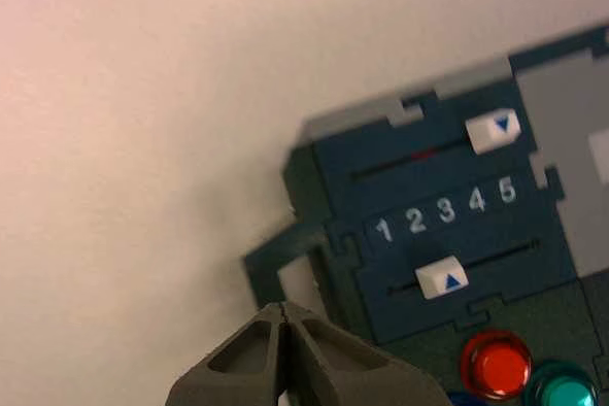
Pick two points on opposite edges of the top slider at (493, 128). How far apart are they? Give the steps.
True span ≈ 1.6 cm
Edge pixels: (488, 112), (500, 147)
Span in pixels = √((500 - 488)² + (147 - 112)²) = 37 px
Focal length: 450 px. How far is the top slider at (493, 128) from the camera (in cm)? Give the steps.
Depth = focal length × true span / span in pixels = 450 × 1.6 / 37 = 19.5 cm
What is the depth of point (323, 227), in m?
0.204
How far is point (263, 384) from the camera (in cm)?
7.8
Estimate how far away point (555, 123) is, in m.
0.202
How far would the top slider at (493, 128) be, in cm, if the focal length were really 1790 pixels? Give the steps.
Depth = focal length × true span / span in pixels = 1790 × 1.6 / 37 = 77.4 cm
